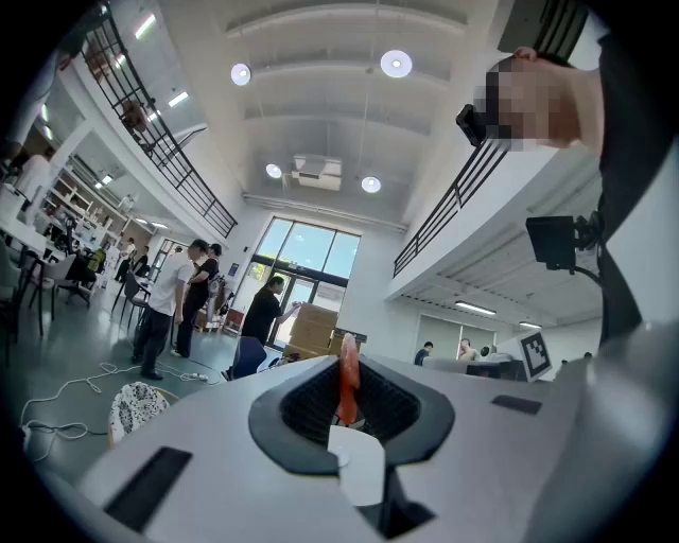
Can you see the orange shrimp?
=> yep
